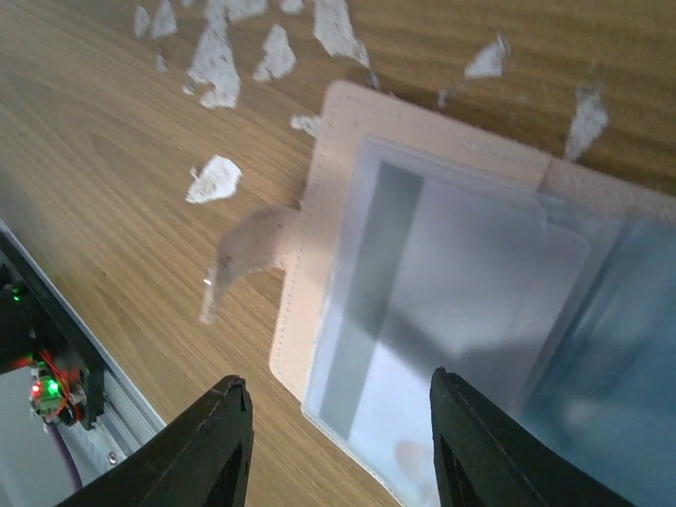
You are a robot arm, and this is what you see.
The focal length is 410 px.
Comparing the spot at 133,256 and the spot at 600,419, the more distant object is the spot at 133,256.
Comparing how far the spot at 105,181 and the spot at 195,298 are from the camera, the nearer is the spot at 195,298.
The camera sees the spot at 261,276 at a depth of 15.1 cm.
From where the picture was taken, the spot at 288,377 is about 15.0 cm away.
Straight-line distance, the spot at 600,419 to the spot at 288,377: 9.8 cm.
